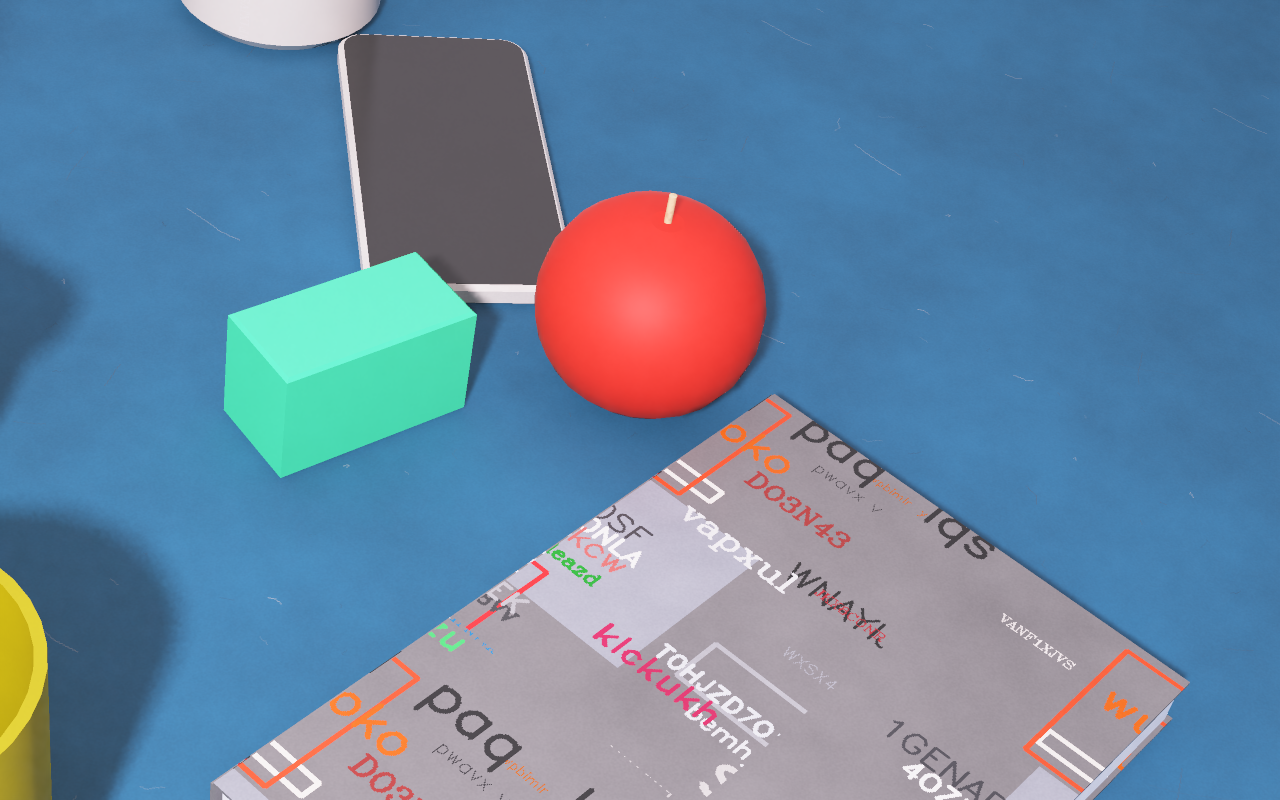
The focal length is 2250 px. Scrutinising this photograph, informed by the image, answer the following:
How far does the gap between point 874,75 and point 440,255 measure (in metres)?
0.227

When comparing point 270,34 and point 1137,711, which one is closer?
point 1137,711

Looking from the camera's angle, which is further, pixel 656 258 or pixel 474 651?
pixel 656 258

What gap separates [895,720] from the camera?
0.626m

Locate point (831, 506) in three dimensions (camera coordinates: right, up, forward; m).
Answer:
(0.058, -0.032, 0.685)

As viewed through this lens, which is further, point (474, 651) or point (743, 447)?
point (743, 447)

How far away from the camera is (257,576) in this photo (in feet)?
2.137

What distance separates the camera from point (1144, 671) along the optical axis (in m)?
0.655

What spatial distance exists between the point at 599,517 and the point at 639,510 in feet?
0.042

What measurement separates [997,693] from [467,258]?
0.785ft

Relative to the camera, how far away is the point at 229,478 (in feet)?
2.225

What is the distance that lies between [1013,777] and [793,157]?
30.4cm

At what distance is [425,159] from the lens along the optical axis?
796 millimetres

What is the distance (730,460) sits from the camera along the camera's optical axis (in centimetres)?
69.3

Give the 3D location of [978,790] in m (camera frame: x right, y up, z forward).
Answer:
(0.092, -0.106, 0.612)

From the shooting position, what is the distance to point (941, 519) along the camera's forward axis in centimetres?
68.8

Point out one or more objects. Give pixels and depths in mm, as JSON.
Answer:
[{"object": "phone", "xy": [449, 160], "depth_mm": 798}]

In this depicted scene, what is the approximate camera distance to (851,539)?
2.217 feet
